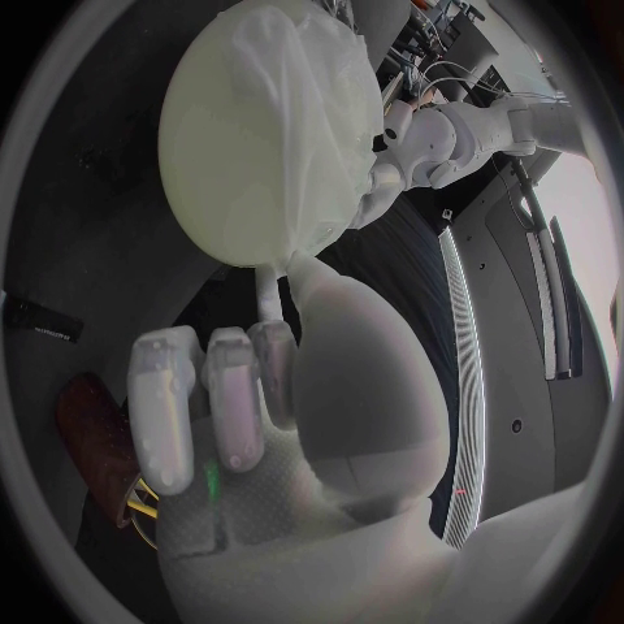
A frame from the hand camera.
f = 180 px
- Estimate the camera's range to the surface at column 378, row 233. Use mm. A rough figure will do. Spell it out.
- one thousand one hundred sixty millimetres
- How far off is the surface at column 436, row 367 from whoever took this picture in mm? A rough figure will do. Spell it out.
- nine hundred eighty-two millimetres
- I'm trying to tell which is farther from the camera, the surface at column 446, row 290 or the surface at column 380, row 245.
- the surface at column 446, row 290
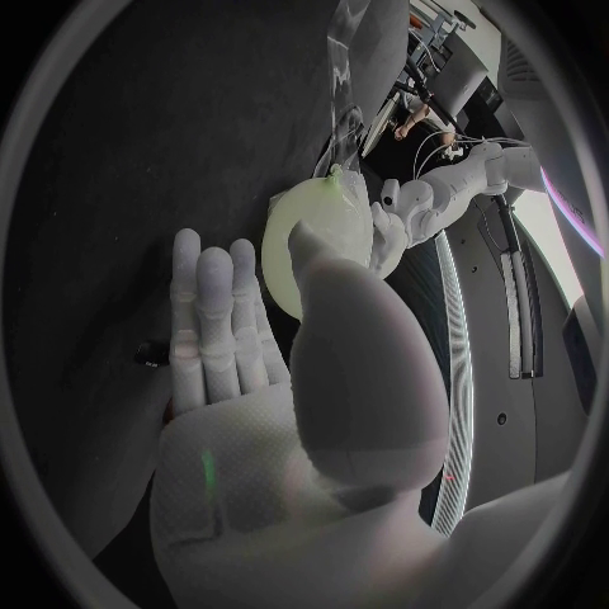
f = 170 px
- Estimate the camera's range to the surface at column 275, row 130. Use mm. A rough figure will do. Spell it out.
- one hundred twenty-three millimetres
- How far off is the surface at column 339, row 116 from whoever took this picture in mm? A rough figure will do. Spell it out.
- two hundred fourteen millimetres
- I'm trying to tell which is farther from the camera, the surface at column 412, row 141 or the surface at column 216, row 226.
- the surface at column 412, row 141
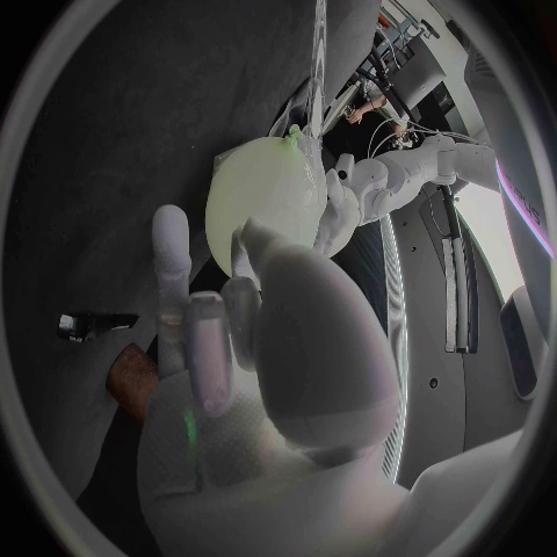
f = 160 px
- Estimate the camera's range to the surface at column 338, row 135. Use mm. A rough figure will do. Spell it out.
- one thousand seven hundred seventy-one millimetres
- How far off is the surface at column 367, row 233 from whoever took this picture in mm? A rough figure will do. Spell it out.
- one thousand six hundred ninety-four millimetres
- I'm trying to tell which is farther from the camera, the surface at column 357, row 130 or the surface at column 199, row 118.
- the surface at column 357, row 130
